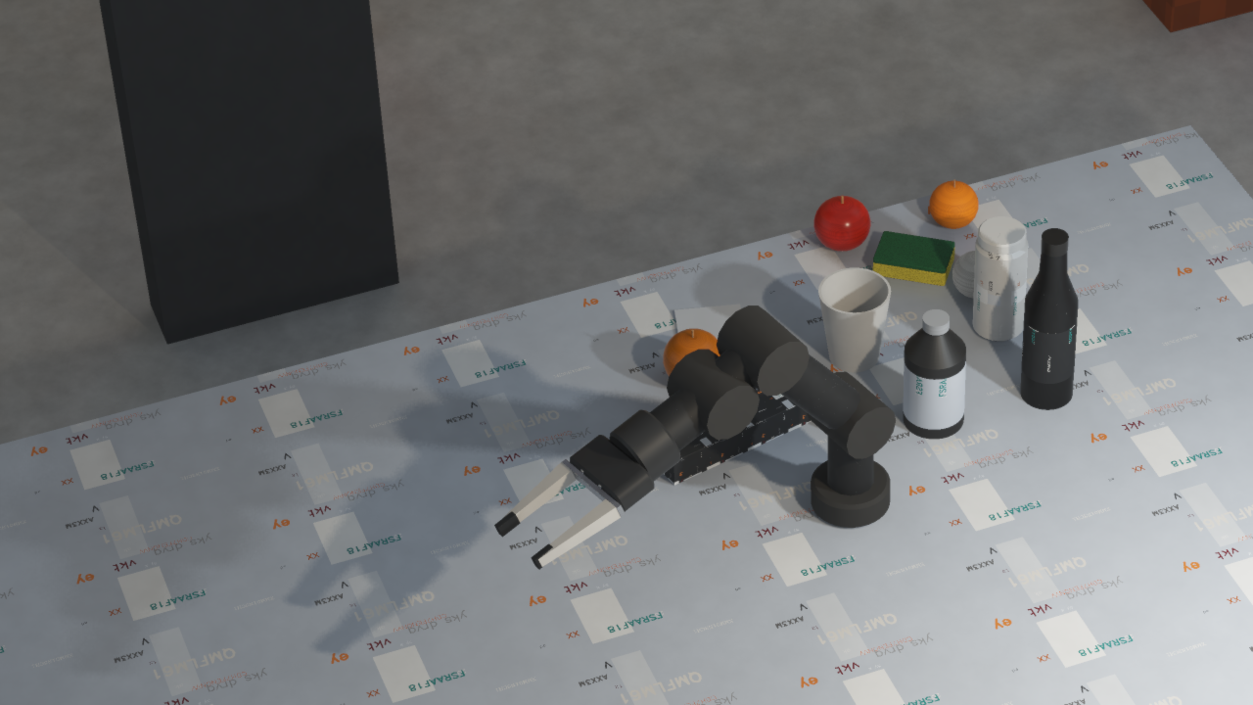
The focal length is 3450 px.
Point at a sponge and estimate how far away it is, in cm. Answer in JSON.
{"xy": [913, 258], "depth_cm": 411.5}
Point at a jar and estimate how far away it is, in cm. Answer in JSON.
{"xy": [999, 278], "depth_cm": 396.4}
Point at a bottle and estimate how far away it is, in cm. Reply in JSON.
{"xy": [1049, 328], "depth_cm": 386.0}
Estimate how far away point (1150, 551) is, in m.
3.761
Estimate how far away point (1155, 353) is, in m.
4.007
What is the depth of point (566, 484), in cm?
358.8
